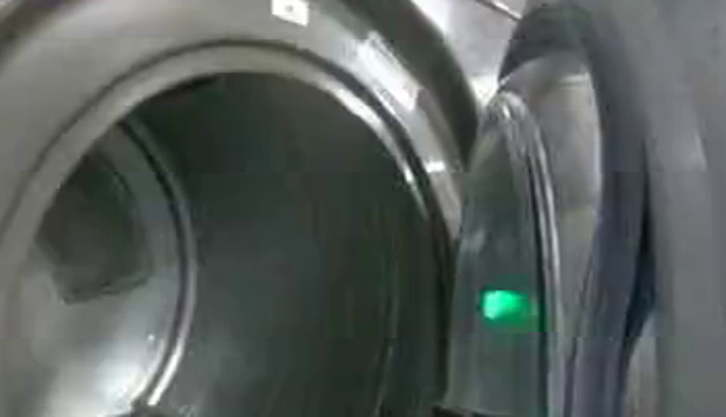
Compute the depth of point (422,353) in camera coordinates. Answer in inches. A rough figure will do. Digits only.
26
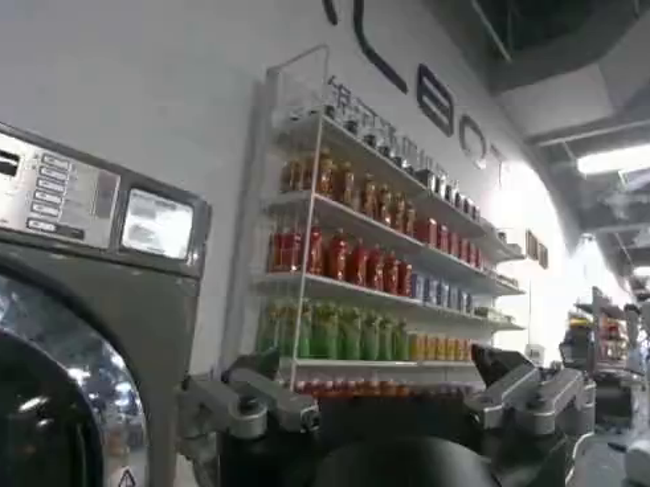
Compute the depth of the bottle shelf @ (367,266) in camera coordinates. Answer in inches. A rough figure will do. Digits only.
80
